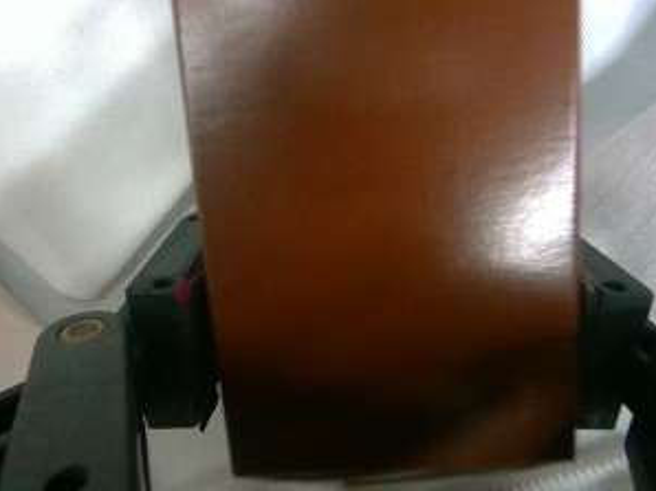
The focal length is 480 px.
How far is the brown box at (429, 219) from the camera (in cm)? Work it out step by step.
Actual size ≈ 5.2 cm
Edges: (203, 219), (577, 219)
Apparent size = 577 - 203 = 374 px
Distance from the camera = focal length * actual size / apparent size = 480 * 5.2 / 374 = 6.7 cm
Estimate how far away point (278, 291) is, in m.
0.070
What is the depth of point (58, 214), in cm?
13.6
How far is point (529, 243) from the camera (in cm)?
6.7
